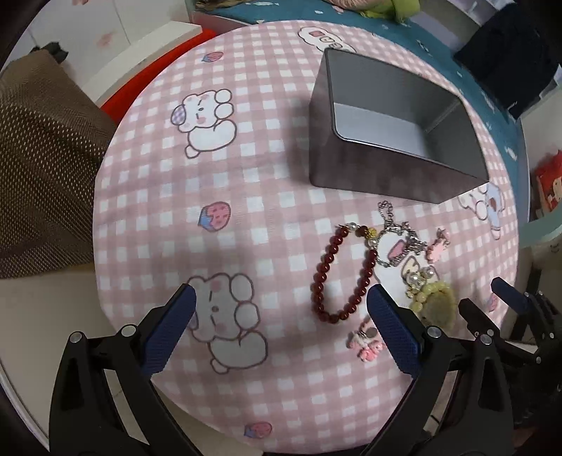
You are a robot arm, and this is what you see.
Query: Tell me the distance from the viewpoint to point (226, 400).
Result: Estimated at 5.1 in.
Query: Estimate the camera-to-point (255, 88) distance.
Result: The depth is 7.3 in.
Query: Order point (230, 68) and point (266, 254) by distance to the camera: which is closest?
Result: Point (266, 254), it seems.
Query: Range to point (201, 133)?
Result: The depth is 6.8 in.
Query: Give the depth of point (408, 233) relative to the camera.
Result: I'd estimate 6.6 in.
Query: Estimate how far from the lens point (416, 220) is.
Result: Maybe 6.7 in.
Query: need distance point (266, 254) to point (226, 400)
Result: That's roughly 5.2 in.
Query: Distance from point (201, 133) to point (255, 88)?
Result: Looks like 2.9 in.
